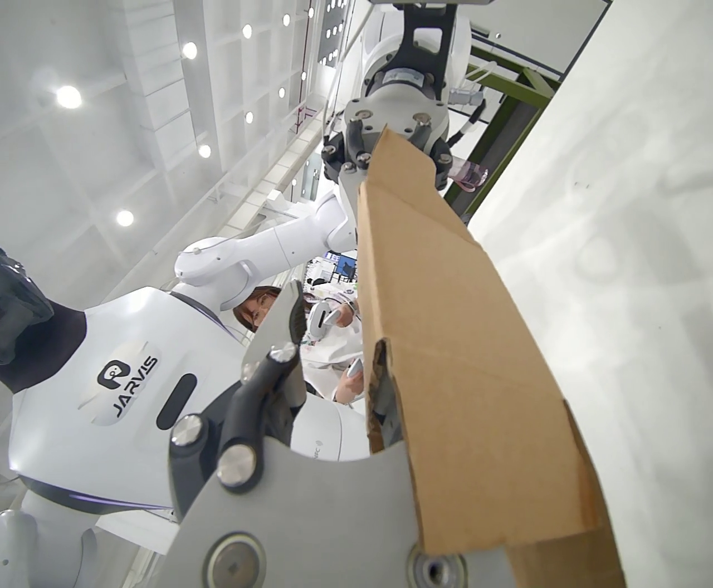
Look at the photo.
**Question:** What depth does the camera see the spot at pixel 83,191 at? Give it in meters. Digits only.
**Answer:** 3.18

**Question:** Looking at this photo, is the spot at pixel 281,337 farther from the camera than the spot at pixel 189,102? Answer yes or no.
**Answer:** No

**Question:** Which is nearer in depth, the spot at pixel 200,191 or the spot at pixel 82,216?
**Answer:** spot at pixel 82,216

**Question:** What depth does the camera see the spot at pixel 238,445 at? Give it in meters. Digits only.
**Answer:** 0.06

**Question:** Find the distance between the spot at pixel 82,216 and the spot at pixel 103,231. Give it in meters. Digits only.
**Answer:** 0.37

**Question:** Roughly how far is the spot at pixel 281,337 from the spot at pixel 238,445 in the actual scene? Give it in meters. Digits only.
**Answer:** 0.04

**Question:** Range to the spot at pixel 103,231? Give it in meters. Digits only.
**Answer:** 3.60

**Question:** Give the 3D distance separating the spot at pixel 83,191 and the spot at pixel 189,102. Give it in meters. Digits only.
**Answer:** 2.18

